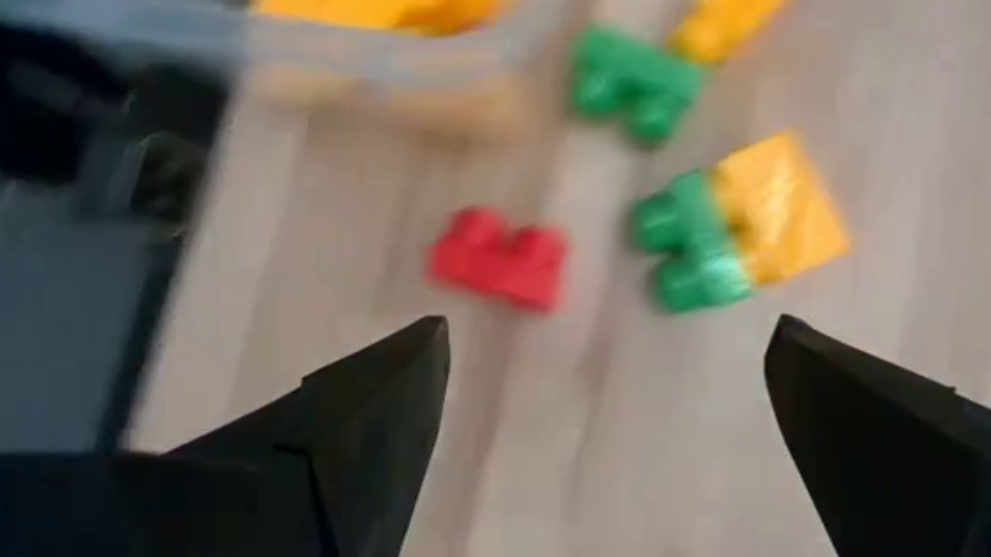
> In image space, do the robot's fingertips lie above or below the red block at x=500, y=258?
below
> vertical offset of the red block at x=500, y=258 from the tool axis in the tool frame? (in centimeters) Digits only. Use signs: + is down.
+5
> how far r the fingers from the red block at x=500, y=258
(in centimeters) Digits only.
16
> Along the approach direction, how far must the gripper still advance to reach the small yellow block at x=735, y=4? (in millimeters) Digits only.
202
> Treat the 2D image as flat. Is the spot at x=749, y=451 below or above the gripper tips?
below
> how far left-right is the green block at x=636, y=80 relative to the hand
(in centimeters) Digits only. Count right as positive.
+3
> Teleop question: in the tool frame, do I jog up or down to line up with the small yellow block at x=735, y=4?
up
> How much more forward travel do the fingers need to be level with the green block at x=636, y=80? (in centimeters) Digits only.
19
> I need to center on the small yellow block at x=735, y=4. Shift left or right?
right
